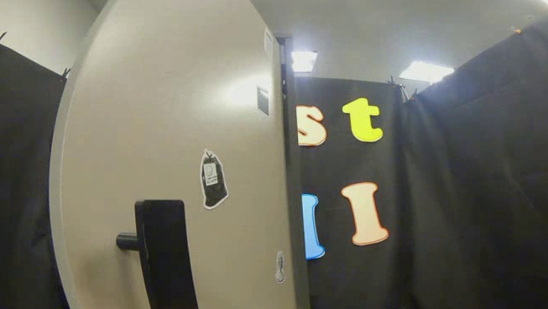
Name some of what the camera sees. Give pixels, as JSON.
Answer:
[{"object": "grey cabinet door", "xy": [171, 166]}]

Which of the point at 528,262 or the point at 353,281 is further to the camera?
the point at 353,281

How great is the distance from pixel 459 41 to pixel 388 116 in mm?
2036

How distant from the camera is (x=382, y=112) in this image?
136.8 centimetres

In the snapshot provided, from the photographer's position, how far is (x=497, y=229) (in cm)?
63.6

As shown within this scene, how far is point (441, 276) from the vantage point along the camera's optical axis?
2.820 feet

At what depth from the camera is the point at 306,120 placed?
4.349ft

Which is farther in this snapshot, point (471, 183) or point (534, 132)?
point (471, 183)

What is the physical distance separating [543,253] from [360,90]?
4.069 ft

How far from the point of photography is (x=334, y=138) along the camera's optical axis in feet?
4.247

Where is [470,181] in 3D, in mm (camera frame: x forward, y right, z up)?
(819, 712, -84)

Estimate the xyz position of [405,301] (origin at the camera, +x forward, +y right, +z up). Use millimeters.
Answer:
(934, 569, -725)

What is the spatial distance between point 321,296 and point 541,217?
905mm

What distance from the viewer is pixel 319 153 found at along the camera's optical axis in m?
1.263

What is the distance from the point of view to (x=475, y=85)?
0.814 metres

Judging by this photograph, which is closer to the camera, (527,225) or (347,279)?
(527,225)

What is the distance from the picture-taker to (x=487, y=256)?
644mm

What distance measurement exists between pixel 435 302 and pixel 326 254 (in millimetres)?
538
